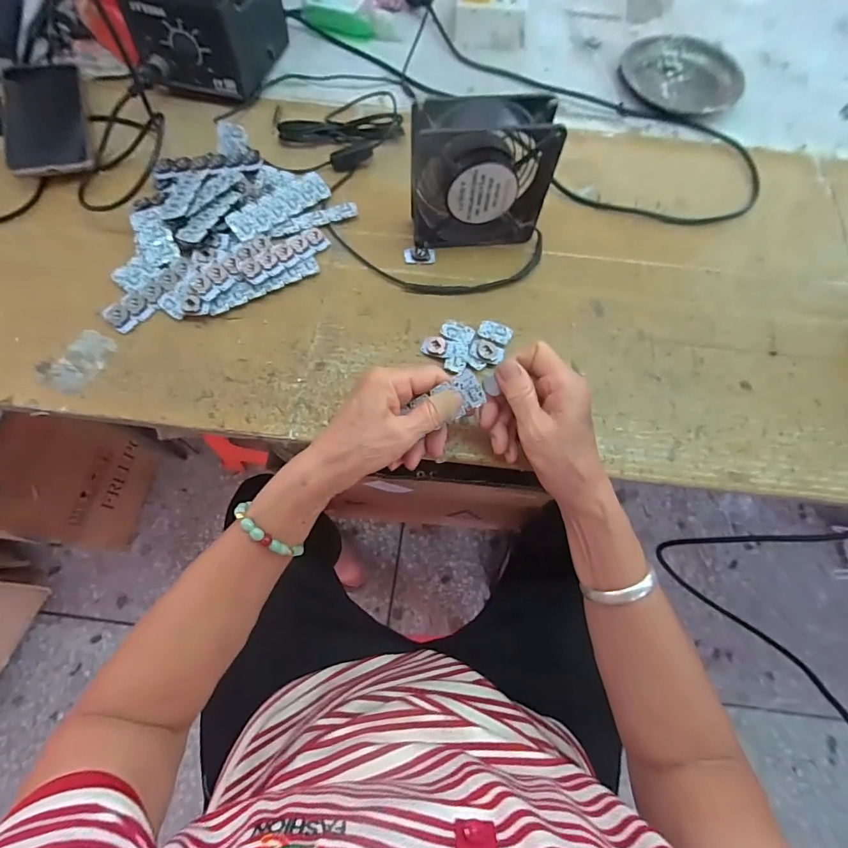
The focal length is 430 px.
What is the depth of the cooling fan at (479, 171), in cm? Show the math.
Endpoints: (411, 139), (565, 139)
Actual size ≈ 13.8 cm
Size in the image = 565 − 411 = 154 px
Distance from the camera = focal length × actual size / size in the image = 430 × 13.8 / 154 = 38.5 cm
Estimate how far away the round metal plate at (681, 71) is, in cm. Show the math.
Endpoints: (620, 57), (744, 91)
Actual size ≈ 15.9 cm
Size in the image = √((744 − 620)² + (91 − 57)²) = 129 px
Distance from the camera = focal length × actual size / size in the image = 430 × 15.9 / 129 = 53.0 cm
